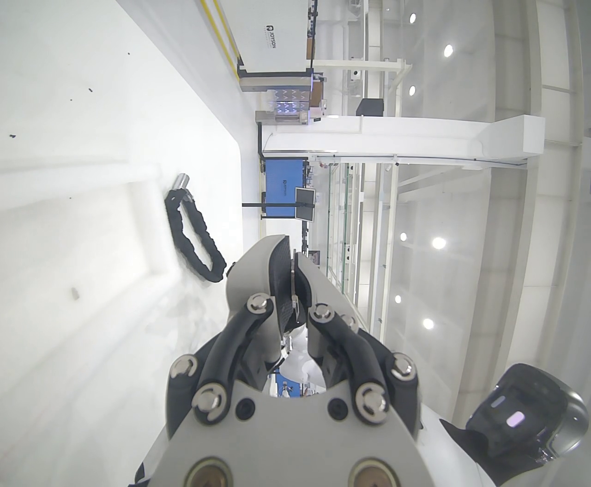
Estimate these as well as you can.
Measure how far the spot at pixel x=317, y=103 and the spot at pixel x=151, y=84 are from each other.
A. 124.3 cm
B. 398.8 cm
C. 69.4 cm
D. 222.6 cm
B

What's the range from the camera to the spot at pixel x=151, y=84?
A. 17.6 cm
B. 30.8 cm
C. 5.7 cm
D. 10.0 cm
B

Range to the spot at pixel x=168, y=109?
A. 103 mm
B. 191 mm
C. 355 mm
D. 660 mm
C

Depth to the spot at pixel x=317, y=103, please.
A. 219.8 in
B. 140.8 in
B

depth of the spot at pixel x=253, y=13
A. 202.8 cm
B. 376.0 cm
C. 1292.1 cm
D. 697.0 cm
A

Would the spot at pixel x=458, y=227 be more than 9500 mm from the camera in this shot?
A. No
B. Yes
A

